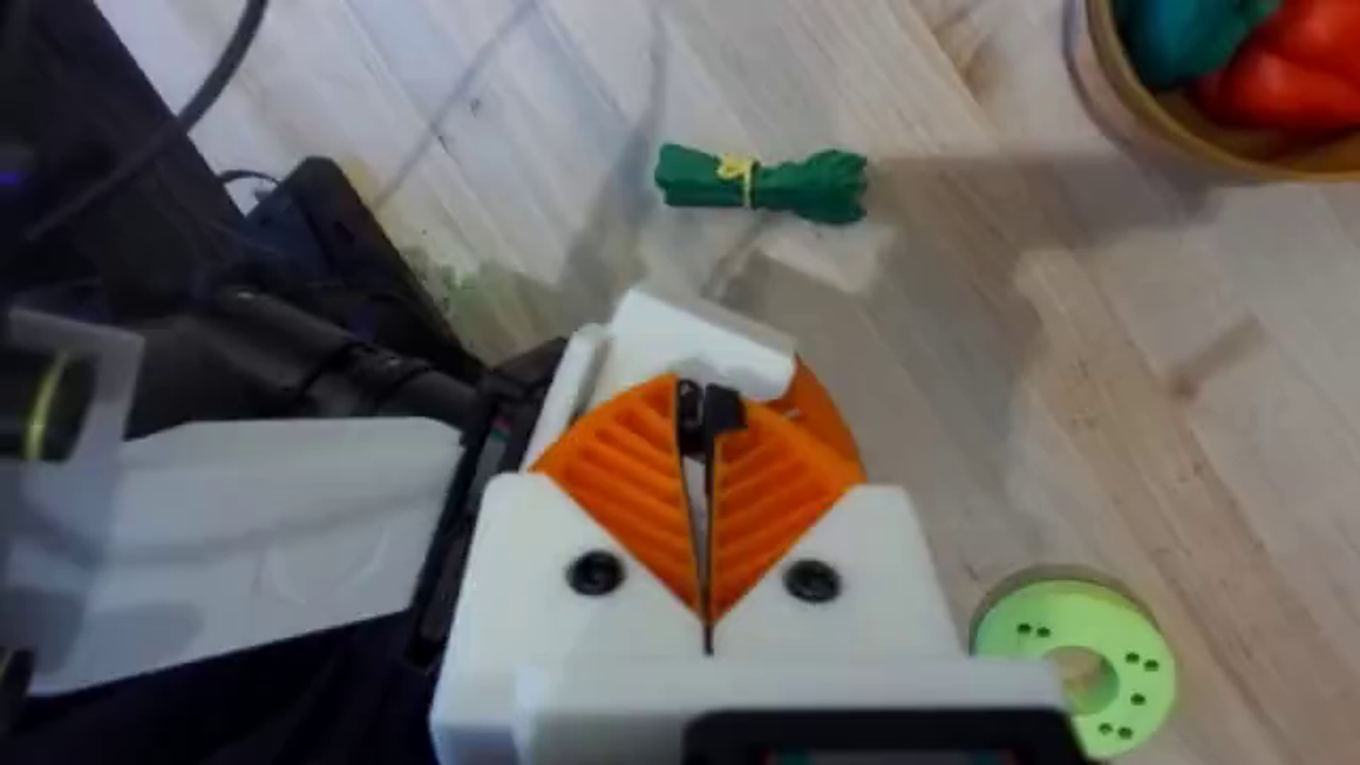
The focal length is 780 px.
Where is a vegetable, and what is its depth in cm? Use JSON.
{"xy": [759, 181], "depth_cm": 35.8}
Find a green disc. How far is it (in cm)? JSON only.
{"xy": [1074, 651], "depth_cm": 38.0}
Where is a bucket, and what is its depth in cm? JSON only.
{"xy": [1150, 117], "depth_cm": 25.6}
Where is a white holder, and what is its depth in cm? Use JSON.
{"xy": [681, 336], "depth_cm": 21.4}
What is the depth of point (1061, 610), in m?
0.37
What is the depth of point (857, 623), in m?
0.12
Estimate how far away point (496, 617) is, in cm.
12.9
